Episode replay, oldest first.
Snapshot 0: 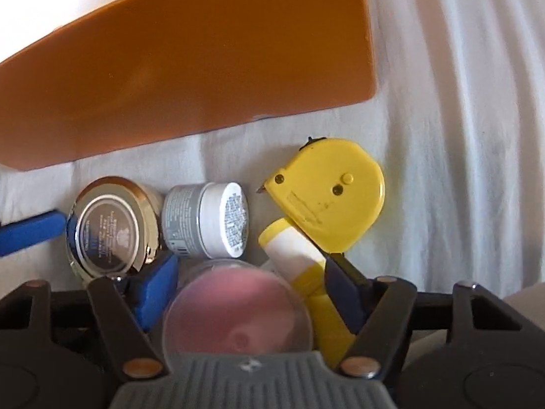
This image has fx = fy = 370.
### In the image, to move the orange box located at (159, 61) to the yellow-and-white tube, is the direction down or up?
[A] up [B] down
[B]

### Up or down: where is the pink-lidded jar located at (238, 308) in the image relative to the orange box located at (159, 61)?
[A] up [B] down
[B]

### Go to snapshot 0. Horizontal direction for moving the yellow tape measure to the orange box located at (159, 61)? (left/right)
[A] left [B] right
[A]

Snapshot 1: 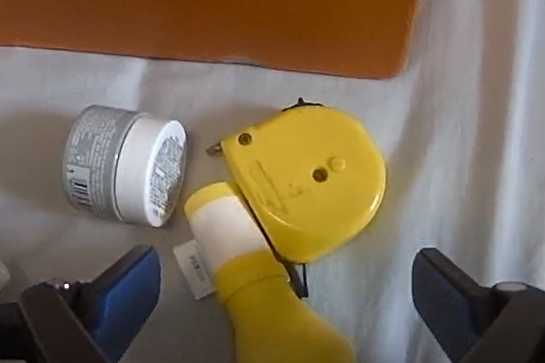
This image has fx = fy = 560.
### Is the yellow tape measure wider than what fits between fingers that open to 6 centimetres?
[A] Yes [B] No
[B]

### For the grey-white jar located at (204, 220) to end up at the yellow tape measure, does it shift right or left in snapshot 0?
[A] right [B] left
[A]

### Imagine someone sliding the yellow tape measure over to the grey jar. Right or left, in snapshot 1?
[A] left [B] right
[A]

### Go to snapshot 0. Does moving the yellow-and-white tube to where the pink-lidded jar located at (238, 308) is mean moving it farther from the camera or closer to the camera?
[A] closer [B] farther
[A]

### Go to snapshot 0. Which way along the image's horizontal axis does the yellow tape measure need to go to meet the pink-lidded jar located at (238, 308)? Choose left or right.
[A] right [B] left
[B]

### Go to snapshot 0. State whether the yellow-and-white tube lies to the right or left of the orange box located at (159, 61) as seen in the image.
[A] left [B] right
[B]

